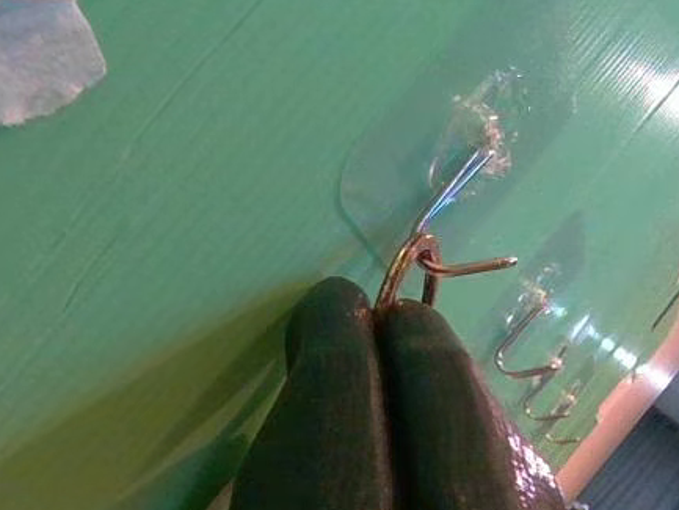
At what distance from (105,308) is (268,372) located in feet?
0.121

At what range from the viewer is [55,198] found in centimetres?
6.7

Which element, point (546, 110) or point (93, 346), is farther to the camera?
point (546, 110)

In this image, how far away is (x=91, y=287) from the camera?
0.074 metres

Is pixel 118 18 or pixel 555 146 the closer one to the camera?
pixel 118 18

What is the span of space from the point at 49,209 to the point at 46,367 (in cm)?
2.1

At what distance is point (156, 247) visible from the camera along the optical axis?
0.078 meters

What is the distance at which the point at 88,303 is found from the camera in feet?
0.247

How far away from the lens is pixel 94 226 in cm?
7.1

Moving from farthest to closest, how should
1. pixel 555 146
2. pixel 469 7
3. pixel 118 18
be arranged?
pixel 555 146, pixel 469 7, pixel 118 18

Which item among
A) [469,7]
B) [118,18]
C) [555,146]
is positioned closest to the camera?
[118,18]

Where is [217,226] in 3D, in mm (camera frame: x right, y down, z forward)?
(-16, -4, 83)

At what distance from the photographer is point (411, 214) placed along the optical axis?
11.3 centimetres

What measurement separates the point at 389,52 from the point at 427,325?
0.039 metres

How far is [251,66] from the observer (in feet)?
0.250

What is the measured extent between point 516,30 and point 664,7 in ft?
0.189

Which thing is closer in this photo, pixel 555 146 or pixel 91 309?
pixel 91 309

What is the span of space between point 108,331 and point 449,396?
0.042 m

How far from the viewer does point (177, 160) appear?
0.246 ft

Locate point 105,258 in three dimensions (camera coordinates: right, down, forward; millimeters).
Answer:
(-27, 0, 74)

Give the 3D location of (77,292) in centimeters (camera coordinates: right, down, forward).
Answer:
(-3.1, 0.4, 7.3)

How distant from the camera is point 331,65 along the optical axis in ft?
0.278
